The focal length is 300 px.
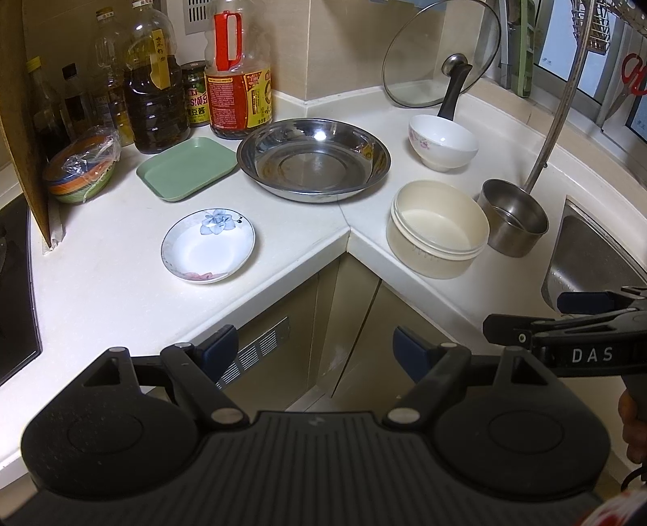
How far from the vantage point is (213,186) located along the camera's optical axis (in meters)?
0.408

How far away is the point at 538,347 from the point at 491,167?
1.642 ft

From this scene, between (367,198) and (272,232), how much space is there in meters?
0.141

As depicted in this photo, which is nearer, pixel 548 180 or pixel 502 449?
pixel 502 449

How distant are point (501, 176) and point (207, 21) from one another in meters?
0.655

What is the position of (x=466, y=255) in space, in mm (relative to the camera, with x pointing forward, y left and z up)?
(281, -154, 1)

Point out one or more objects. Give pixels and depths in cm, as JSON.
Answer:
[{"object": "green tray", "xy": [187, 169], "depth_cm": 42.7}, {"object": "countertop", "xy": [101, 283], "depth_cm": 29.2}, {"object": "small flowered plate", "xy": [208, 245], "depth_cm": 33.7}]

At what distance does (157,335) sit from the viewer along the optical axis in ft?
0.860

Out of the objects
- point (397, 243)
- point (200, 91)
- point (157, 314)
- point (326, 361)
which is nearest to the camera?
point (157, 314)

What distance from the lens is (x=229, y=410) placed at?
6.2cm

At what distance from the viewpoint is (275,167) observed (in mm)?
425

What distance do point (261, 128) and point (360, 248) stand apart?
0.842ft

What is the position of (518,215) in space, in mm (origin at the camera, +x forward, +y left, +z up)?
(385, -311, 64)

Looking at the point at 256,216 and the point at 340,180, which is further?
the point at 340,180

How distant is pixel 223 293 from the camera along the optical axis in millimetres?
297

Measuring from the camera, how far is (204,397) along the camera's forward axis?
0.218 ft

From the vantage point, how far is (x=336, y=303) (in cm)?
52.1

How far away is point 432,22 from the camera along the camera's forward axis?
52.1 centimetres
